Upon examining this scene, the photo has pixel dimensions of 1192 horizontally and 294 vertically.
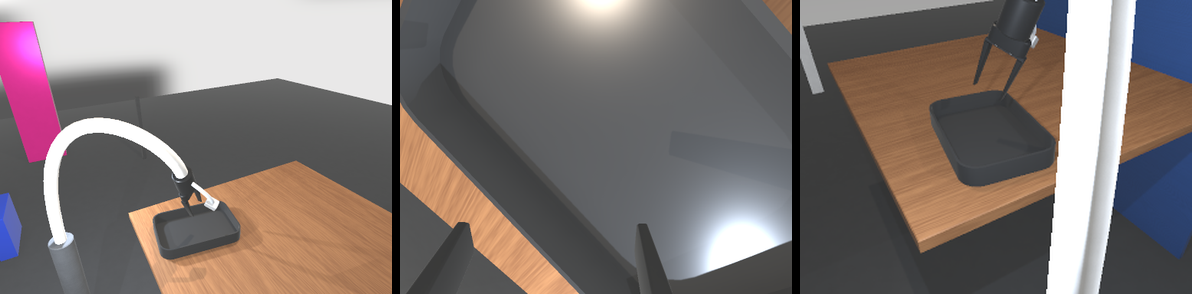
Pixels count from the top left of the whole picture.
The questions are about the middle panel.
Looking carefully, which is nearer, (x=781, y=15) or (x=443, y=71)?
(x=781, y=15)

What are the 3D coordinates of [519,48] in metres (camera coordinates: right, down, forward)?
(-0.054, -0.069, 0.225)

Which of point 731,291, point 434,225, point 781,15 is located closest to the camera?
point 781,15

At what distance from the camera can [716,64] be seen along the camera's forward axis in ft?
0.59

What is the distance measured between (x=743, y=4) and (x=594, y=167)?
0.462 ft

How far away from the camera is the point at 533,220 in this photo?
0.25 metres

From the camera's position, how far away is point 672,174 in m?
0.22

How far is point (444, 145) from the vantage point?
23.8 centimetres

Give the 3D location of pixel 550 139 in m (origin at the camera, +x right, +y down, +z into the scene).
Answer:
(-0.035, -0.006, 0.248)

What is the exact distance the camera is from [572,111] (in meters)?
0.23

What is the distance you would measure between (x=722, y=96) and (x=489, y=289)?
1.77 m

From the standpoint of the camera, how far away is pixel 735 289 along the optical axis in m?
0.24

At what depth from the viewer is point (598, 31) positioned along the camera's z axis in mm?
198

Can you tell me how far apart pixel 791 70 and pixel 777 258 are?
0.415 feet

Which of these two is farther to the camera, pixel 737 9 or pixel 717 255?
pixel 717 255

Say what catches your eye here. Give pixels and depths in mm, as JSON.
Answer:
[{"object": "tray", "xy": [617, 131], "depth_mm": 222}]

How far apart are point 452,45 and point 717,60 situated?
193 millimetres

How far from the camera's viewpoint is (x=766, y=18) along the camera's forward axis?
5.01 inches
